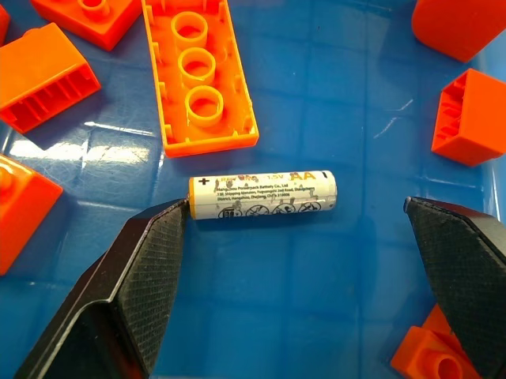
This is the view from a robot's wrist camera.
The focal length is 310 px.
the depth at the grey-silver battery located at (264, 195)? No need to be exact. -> The depth is 4 in.
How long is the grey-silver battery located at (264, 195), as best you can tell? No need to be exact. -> 2 in, roughly.
